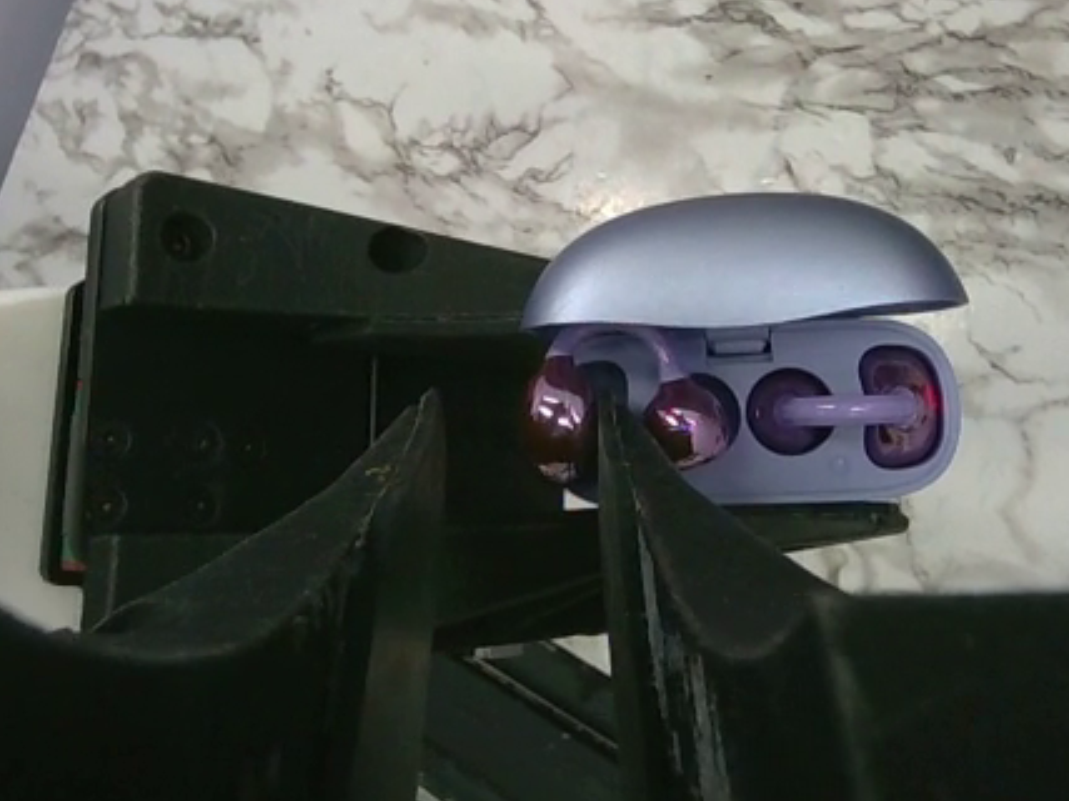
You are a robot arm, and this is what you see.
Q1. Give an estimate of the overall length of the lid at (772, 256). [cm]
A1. ~5.3 cm

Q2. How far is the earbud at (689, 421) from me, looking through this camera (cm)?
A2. ~14.3 cm

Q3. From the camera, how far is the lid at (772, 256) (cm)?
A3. ~12.8 cm

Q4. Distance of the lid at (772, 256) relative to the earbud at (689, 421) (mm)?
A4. ~29 mm

